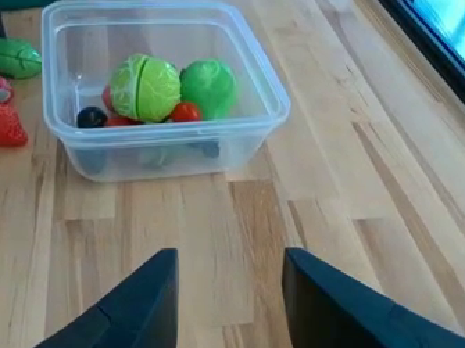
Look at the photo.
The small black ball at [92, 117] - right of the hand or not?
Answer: No.
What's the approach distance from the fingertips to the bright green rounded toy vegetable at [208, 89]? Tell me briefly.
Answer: Approximately 10.6in.
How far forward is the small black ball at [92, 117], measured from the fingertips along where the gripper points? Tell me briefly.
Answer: 10.0in ahead.
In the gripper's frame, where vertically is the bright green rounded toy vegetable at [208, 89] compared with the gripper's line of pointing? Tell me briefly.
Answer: 0.2in up relative to the gripper axis.
